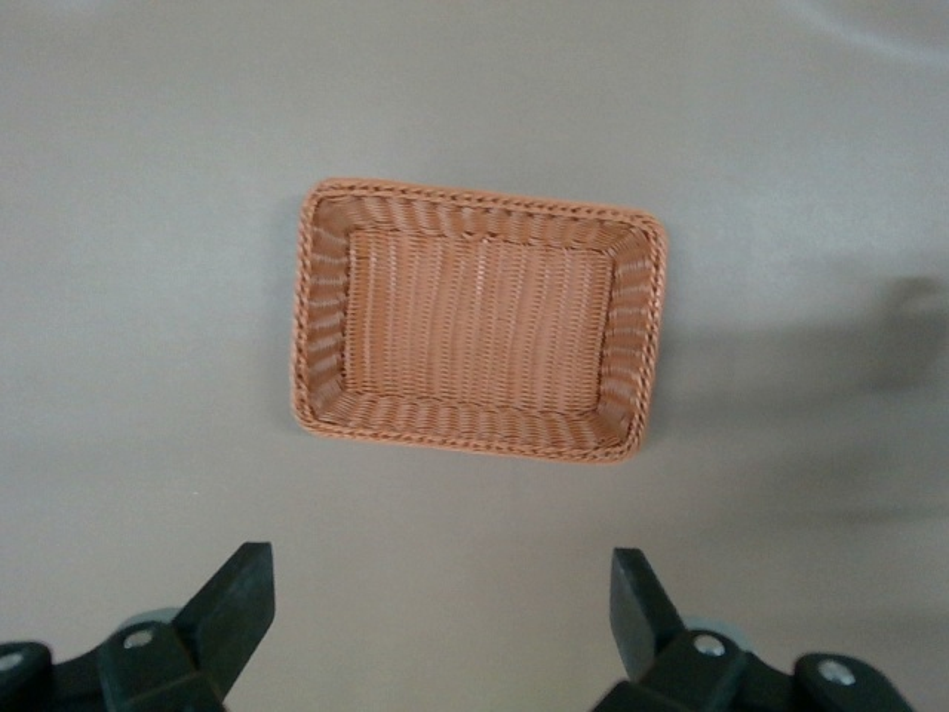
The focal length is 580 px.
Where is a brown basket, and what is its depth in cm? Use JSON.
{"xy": [485, 322], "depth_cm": 60.1}
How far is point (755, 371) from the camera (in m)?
0.608
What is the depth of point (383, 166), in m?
0.582
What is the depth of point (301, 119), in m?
0.576
